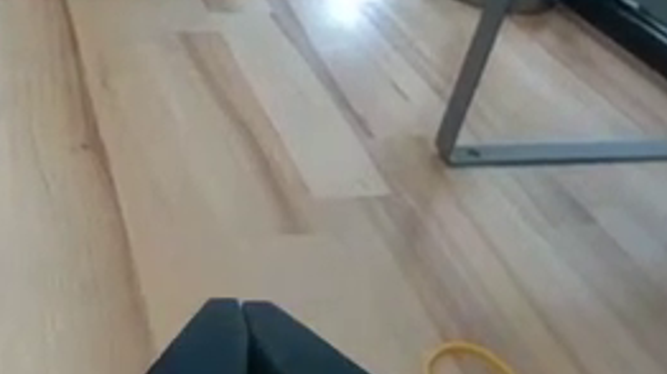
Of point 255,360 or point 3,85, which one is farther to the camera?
point 3,85

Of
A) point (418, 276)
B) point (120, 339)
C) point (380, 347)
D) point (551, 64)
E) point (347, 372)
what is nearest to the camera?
point (347, 372)

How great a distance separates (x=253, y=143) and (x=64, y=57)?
0.128 metres

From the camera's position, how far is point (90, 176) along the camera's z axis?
0.370m

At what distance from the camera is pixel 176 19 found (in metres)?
0.530

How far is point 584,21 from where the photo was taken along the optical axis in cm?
66.6

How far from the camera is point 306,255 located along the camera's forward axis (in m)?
0.361

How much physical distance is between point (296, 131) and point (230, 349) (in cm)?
36.1

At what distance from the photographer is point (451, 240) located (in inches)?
15.51

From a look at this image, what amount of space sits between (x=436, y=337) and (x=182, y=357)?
263 mm

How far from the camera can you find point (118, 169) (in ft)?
1.251

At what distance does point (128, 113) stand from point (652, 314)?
261mm

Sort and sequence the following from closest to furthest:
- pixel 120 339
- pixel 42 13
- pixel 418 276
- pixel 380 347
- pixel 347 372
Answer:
pixel 347 372, pixel 120 339, pixel 380 347, pixel 418 276, pixel 42 13

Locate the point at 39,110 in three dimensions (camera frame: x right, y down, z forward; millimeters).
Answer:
(-152, -40, 408)

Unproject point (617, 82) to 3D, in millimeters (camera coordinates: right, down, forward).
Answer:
(180, -68, 582)

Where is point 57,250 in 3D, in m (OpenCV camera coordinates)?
(-0.113, 0.026, 0.325)

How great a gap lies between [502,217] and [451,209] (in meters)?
0.025

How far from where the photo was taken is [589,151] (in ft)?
1.603

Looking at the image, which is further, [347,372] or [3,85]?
[3,85]

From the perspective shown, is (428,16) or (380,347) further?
(428,16)

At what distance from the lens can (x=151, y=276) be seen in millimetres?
327

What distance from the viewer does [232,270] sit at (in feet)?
1.116

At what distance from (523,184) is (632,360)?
0.393 feet
